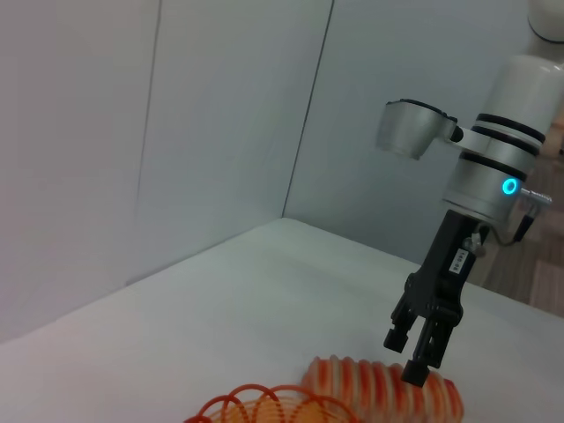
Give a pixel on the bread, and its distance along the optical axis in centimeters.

370,388, 46 cm

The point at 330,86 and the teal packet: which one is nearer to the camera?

I don't see a teal packet.

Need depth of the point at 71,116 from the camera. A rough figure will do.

45 cm.

